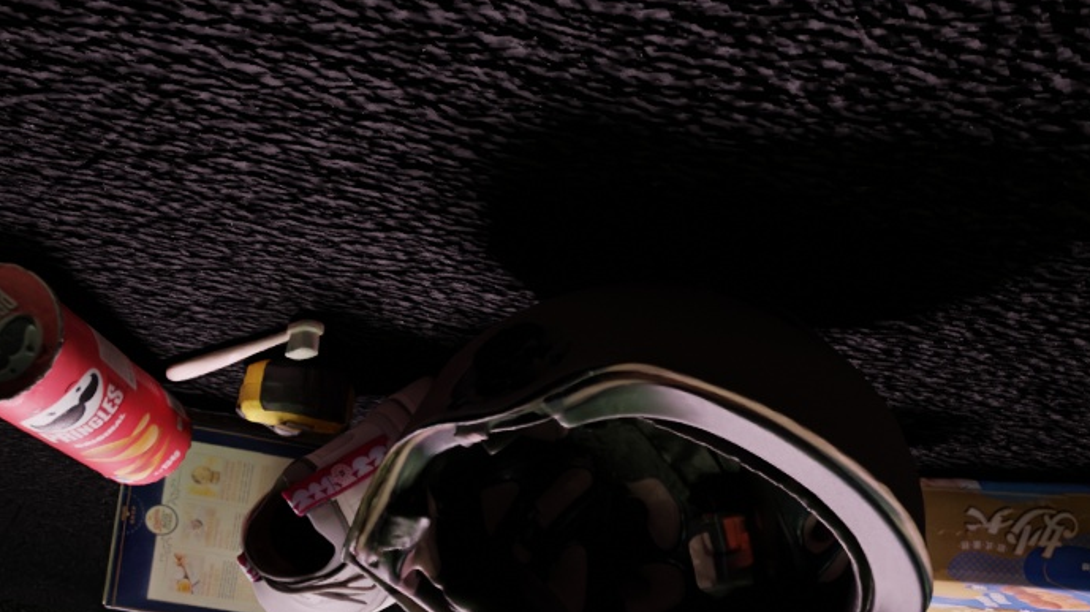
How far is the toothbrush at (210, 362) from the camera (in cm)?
81.4
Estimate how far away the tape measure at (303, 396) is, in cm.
85.2
